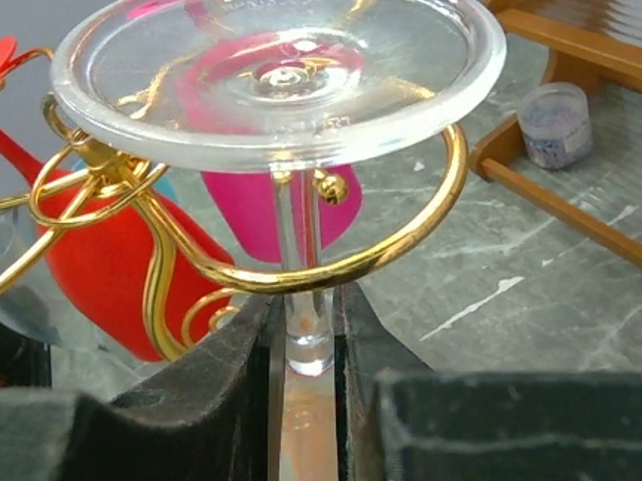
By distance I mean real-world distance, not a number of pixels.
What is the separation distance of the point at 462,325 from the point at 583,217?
13.2 cm

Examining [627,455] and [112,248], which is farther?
[112,248]

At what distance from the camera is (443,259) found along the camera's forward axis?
20.37 inches

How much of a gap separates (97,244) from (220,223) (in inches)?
14.53

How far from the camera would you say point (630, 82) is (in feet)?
1.825

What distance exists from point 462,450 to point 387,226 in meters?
0.540

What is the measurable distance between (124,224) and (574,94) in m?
0.406

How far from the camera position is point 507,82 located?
0.642 metres

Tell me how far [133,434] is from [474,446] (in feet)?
0.076

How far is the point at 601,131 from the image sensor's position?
54.5cm

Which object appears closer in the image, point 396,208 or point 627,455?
point 627,455

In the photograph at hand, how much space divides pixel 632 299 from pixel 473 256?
0.428ft

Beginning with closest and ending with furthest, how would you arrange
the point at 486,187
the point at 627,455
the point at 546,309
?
1. the point at 627,455
2. the point at 546,309
3. the point at 486,187

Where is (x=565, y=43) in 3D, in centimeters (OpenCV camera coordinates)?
(17.3, -13.9, 40.2)

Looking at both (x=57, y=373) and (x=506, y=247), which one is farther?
(x=57, y=373)

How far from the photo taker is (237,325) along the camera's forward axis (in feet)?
0.358

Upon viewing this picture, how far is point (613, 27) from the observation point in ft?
1.327

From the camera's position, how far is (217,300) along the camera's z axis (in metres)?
0.243

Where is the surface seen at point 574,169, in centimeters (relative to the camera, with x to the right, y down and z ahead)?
(23.3, -6.5, 52.8)

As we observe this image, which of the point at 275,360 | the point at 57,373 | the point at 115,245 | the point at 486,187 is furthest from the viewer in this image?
the point at 57,373

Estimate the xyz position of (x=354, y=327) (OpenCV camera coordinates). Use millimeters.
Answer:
(6, 16, 108)

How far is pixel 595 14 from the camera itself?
0.422m

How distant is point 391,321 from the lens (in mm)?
496
